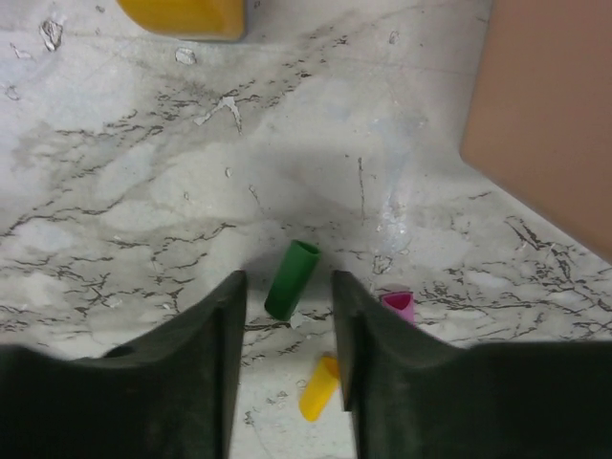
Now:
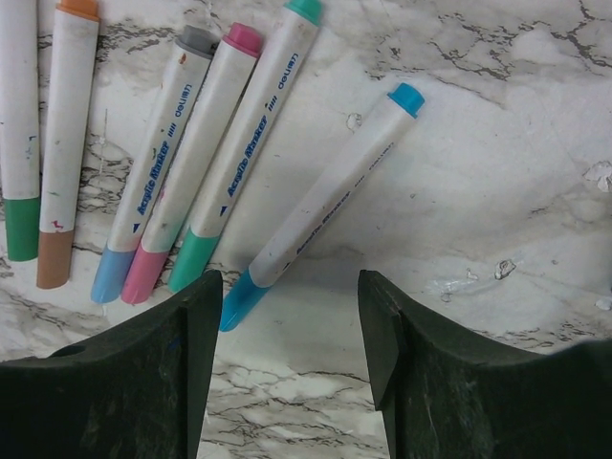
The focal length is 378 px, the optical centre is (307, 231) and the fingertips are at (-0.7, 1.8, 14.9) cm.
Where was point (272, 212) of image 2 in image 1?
out of view
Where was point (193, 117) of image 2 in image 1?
out of view
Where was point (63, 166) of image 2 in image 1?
out of view
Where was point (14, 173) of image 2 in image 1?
out of view
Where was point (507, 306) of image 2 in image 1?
[85, 88]
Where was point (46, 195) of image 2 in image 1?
out of view
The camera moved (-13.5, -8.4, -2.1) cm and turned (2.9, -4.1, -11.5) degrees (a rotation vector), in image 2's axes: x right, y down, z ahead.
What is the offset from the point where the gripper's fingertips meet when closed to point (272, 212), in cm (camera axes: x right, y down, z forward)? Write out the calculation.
Same point in image 1: out of view, so can't triangulate
Depth by eye ≈ 15.1 cm
Right of the camera = (x − centre x) × depth ÷ focal length = (272 − 307) × 15.1 ÷ 378 = -1.4 cm
Down from the camera = (y − centre y) × depth ÷ focal length = (212 − 231) × 15.1 ÷ 378 = -0.8 cm
From the fingertips = (right, down, depth) − fingertips = (-1.4, -0.8, 15.1) − (-0.7, 1.8, 14.9) = (-0.7, -2.6, 0.2) cm
Would the fingertips close on that exact spot? no
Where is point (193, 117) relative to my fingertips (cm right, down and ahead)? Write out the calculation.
Same point in image 1: out of view, so can't triangulate
Depth by eye ≈ 13.3 cm
Right of the camera = (x − centre x) × depth ÷ focal length = (193 − 307) × 13.3 ÷ 378 = -4.0 cm
Down from the camera = (y − centre y) × depth ÷ focal length = (117 − 231) × 13.3 ÷ 378 = -4.0 cm
From the fingertips = (right, down, depth) − fingertips = (-4.0, -4.0, 13.3) − (-0.7, 1.8, 14.9) = (-3.3, -5.8, -1.6) cm
Would the fingertips close on that exact spot? no
